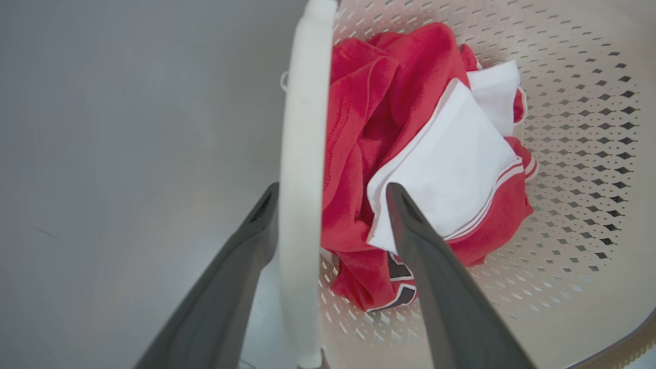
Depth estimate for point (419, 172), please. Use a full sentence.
Point (419, 172) appears at a camera distance of 0.155 m.
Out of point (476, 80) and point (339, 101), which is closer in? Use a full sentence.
The nearer to the camera, of point (476, 80) and point (339, 101), is point (339, 101).
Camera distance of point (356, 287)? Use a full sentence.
Point (356, 287) is at a depth of 0.172 m.
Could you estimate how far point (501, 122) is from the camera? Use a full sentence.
The camera sees point (501, 122) at a depth of 0.192 m.
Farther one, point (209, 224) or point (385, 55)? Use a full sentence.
Depth comparison of point (209, 224) and point (385, 55): the farther is point (209, 224).
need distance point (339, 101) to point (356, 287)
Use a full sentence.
Going straight from point (339, 101) to point (356, 287) covers 0.124 m.
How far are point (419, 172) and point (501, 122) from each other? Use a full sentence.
The distance of point (419, 172) from point (501, 122) is about 0.095 m.
